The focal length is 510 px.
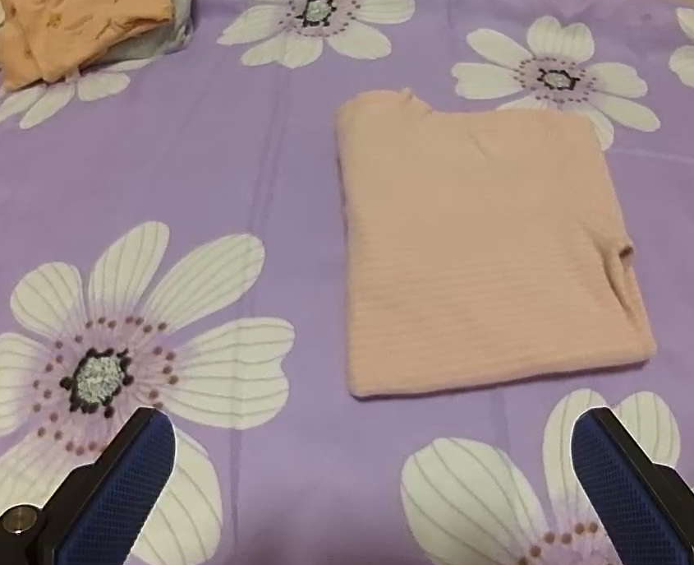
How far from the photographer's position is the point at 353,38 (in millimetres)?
549

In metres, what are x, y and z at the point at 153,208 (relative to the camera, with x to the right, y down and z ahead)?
(-0.154, -0.058, 0.380)

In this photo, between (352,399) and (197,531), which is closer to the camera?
(197,531)

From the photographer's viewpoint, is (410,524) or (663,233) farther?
(663,233)

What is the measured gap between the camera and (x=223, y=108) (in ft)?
1.53

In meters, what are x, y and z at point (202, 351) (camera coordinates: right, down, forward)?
(-0.088, 0.042, 0.297)

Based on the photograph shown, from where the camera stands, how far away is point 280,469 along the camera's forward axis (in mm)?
252

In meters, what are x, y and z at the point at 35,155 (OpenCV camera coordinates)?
(-0.321, -0.126, 0.438)

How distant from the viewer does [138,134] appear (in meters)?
0.45

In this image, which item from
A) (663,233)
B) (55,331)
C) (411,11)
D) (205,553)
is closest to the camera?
(205,553)

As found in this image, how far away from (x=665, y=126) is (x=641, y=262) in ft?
0.75

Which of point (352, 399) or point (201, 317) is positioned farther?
point (201, 317)

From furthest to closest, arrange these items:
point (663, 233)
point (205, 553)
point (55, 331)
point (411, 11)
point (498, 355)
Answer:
point (411, 11) > point (663, 233) > point (55, 331) > point (498, 355) > point (205, 553)

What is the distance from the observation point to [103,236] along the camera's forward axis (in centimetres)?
36.2

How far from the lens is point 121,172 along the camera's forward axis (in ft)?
1.35

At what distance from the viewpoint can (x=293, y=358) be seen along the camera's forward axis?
0.29 m

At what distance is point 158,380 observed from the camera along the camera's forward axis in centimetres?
28.6

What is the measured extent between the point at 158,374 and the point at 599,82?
53.3 centimetres

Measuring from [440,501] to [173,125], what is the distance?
0.40 m

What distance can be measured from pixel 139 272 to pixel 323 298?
5.30 inches

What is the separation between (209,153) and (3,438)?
28.4 centimetres

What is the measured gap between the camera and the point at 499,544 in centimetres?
22.1

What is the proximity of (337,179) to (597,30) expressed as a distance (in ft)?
1.42
